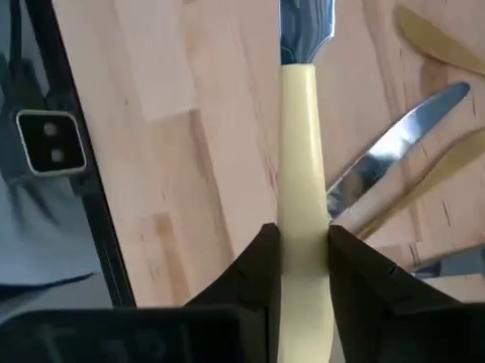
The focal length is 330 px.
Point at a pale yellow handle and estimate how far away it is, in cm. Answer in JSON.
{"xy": [306, 306], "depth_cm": 9.7}
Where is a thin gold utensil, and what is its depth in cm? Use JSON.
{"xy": [429, 40], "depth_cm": 19.5}
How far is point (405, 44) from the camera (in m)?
0.20
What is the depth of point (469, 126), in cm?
19.8
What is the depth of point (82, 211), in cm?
26.6
